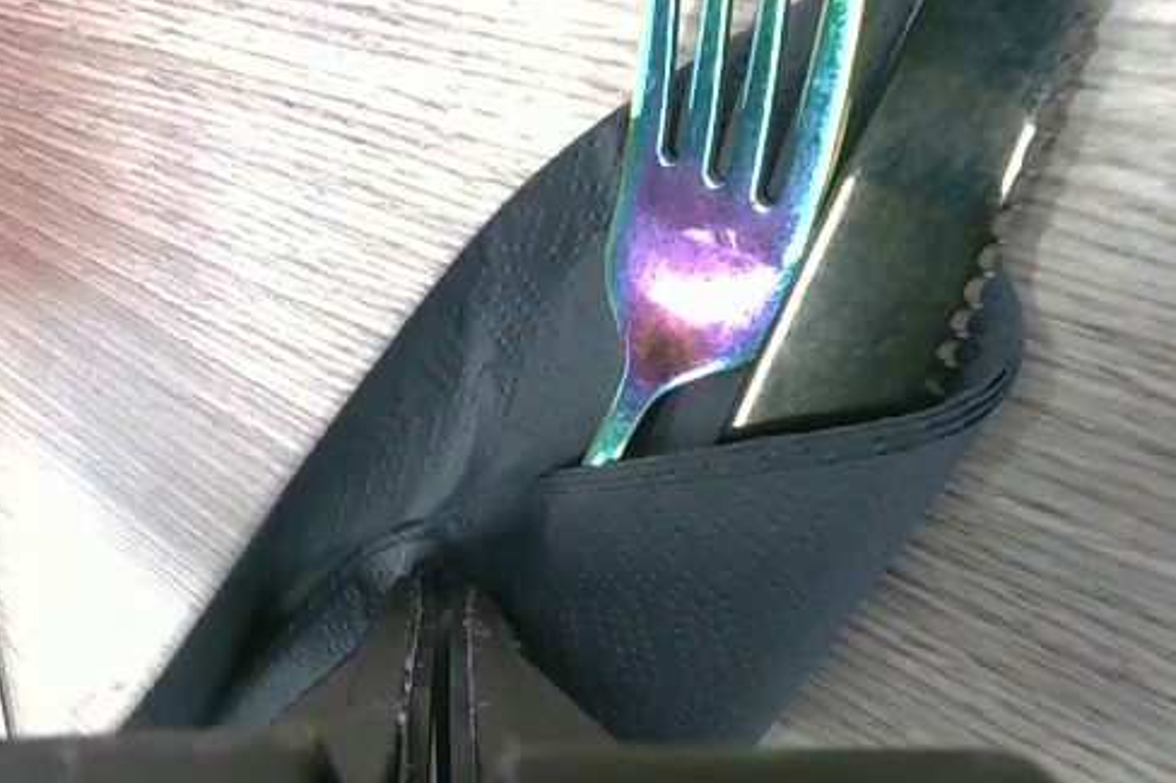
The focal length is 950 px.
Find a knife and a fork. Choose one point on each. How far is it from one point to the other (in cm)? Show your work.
Knife: pixel (989, 59), depth ~ 8.0 cm
Fork: pixel (707, 246), depth ~ 10.2 cm
Difference in the image plane ~ 2.2 cm
Depth difference = 10.2 - 8.0 = 2.2 cm
Total distance = sqrt(difference in the image plane**2 + depth difference**2) = sqrt(2.2**2 + 2.2**2) = 3.1 cm
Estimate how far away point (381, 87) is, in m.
0.13
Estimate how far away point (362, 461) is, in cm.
15.1
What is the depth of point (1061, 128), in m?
0.08
